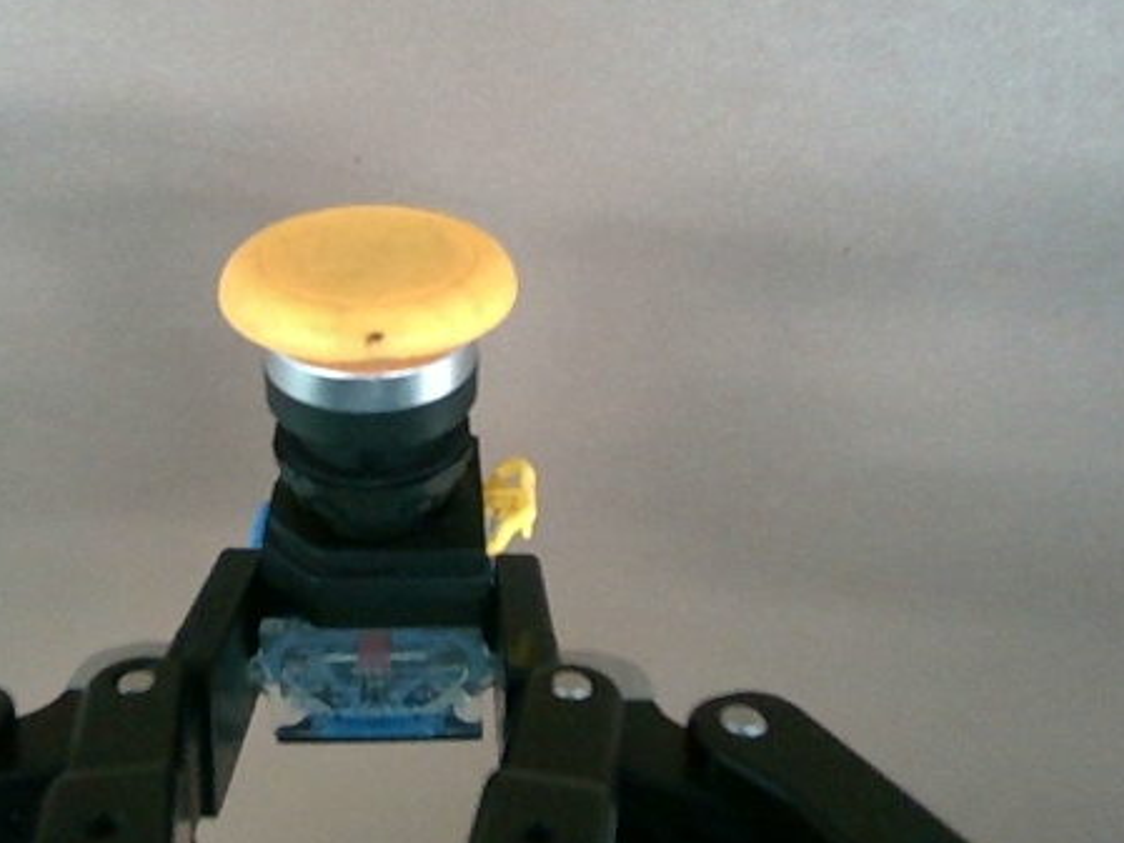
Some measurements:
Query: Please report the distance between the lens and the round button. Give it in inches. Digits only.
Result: 4.7
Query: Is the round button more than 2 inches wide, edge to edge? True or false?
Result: False.
